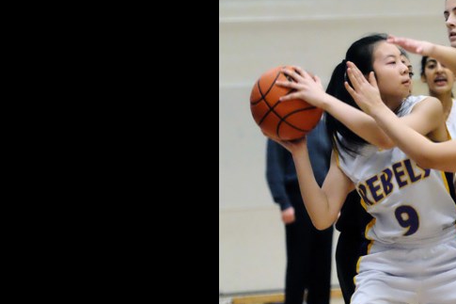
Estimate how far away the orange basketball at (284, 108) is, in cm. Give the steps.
Edges: (259, 77), (304, 137)
Real size ~ 23.9 cm
Size in pixels = sqrt((304 - 259)**2 + (137 - 77)**2) = 75 px
Focal length ~ 2080 px
Depth = focal length * real size / size in pixels = 2080 * 23.9 / 75 = 662.8 cm
